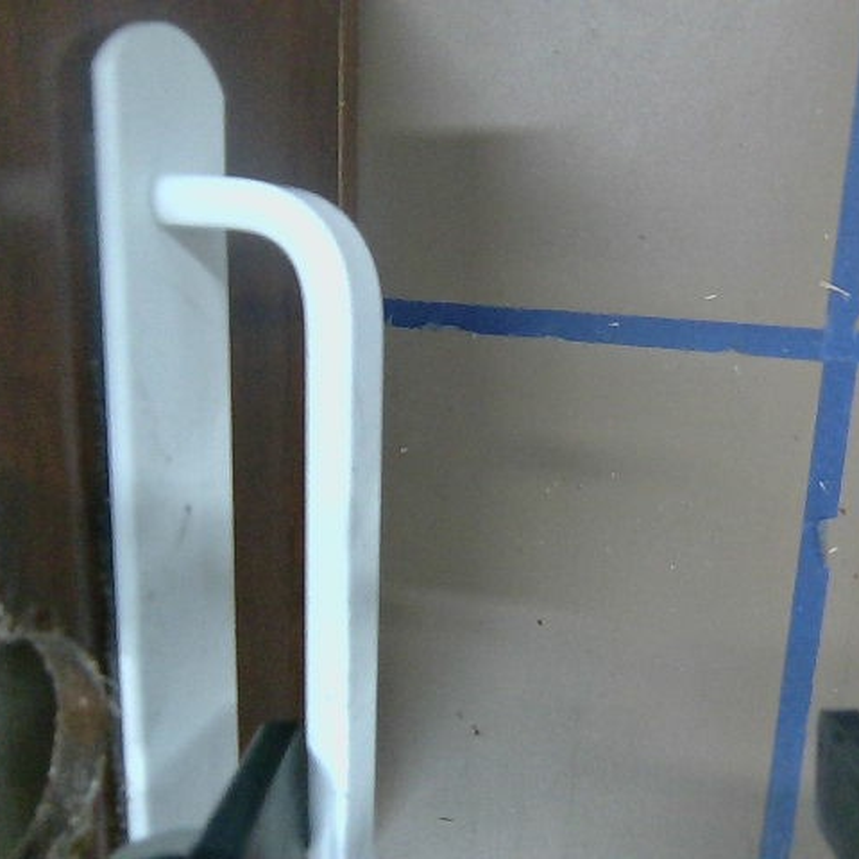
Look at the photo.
How far left/right must the TCP travel to sit in line with the white bar handle at (344, 501)?
Left by 36 mm.
Give me the range from the camera to the white bar handle at (344, 501).
131 mm.
